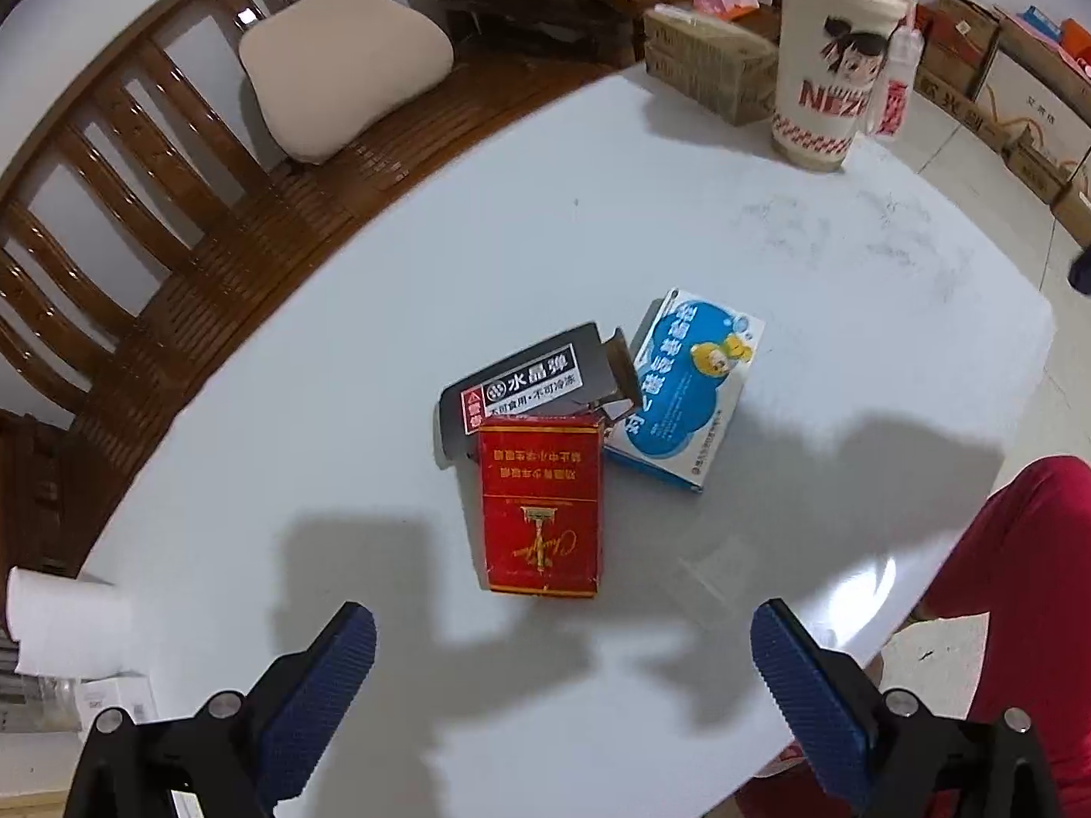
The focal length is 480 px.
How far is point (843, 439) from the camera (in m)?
0.243
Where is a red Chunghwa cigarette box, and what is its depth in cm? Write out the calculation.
Location: (538, 465)
Edges: (483, 503), (600, 506)
Apparent size = sqrt((600 - 483)^2 + (506 - 503)^2) = 117 px
Real size: about 5.5 cm
Distance from the camera = focal length * real size / apparent size = 480 * 5.5 / 117 = 22.6 cm
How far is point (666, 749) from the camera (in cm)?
22.0
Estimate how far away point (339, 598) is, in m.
0.265
